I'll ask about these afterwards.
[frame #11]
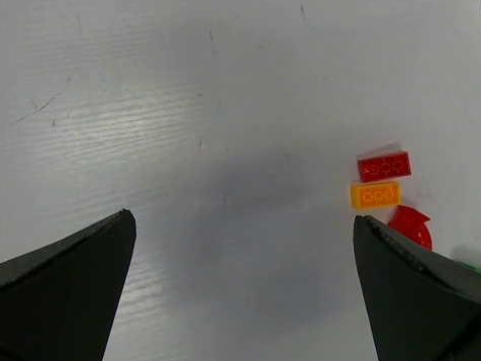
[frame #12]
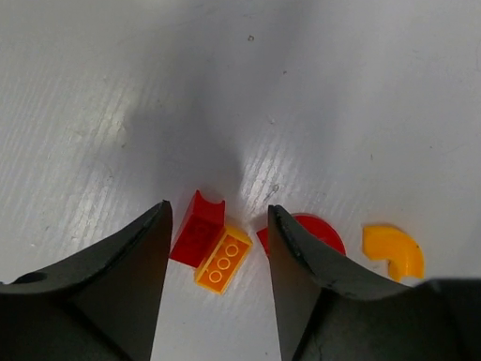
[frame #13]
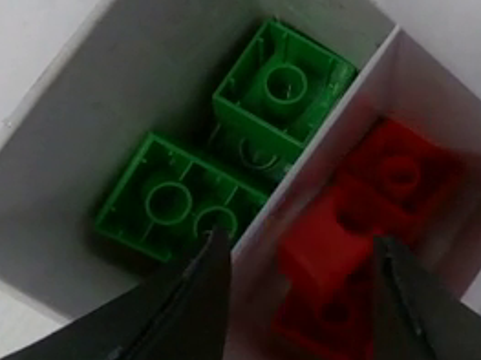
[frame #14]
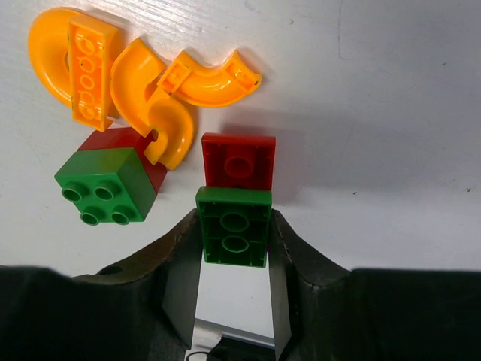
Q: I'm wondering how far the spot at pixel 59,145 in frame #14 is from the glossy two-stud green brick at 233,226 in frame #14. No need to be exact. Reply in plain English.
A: Close to 11cm.
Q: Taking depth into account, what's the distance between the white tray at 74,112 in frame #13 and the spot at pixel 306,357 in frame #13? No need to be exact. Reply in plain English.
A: My estimate is 12cm.
